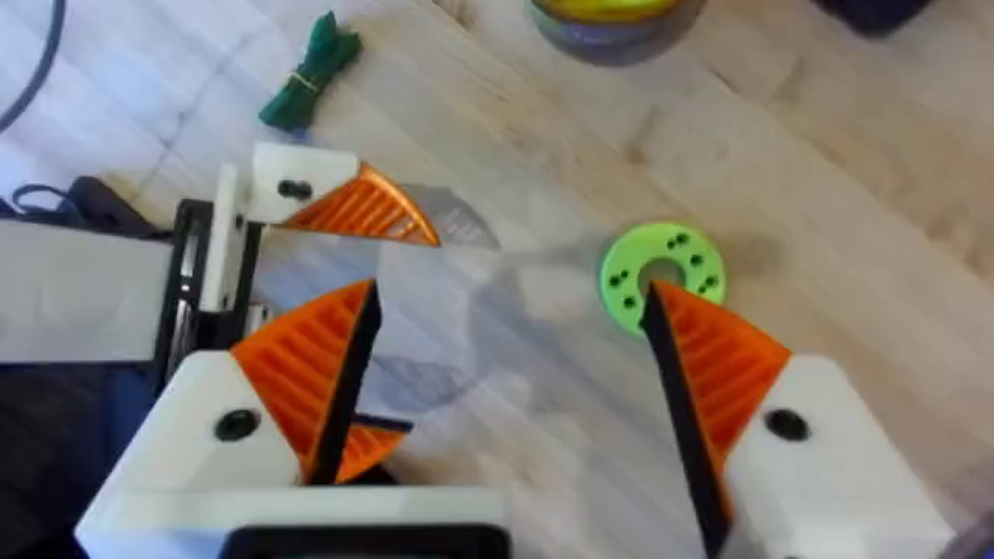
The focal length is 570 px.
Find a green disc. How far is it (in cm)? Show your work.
Position in the image: (657, 247)
Edges: (602, 295), (716, 250)
Size in pixels = sqrt((716 - 602)**2 + (295 - 250)**2) = 123 px
Physical size ~ 8.8 cm
Distance from the camera = focal length * physical size / size in pixels = 570 * 8.8 / 123 = 40.8 cm
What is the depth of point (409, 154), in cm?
45.2
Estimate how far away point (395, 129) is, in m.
0.452
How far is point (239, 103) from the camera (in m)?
0.464
